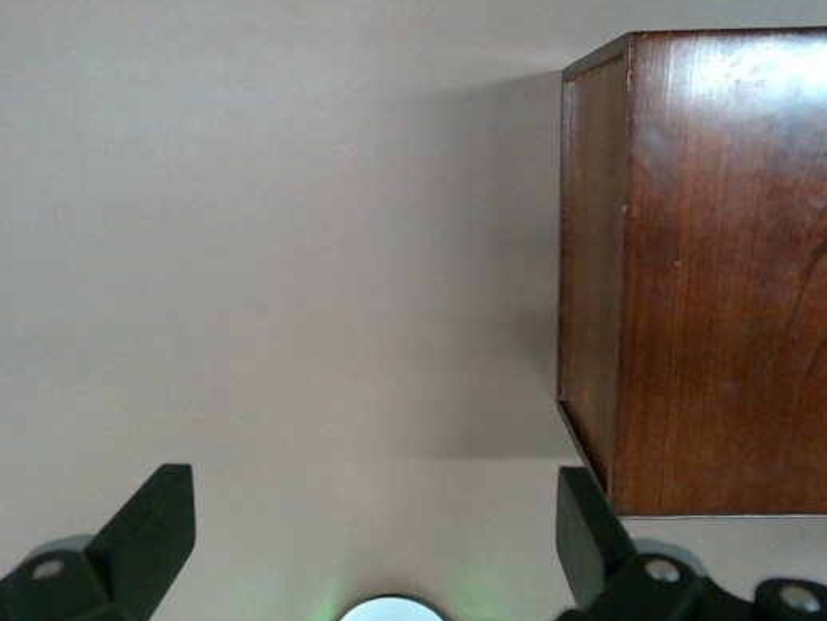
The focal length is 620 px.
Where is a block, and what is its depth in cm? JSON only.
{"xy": [739, 297], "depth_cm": 42.1}
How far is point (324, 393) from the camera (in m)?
0.668
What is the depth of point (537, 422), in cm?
66.6
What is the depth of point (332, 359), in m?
0.661
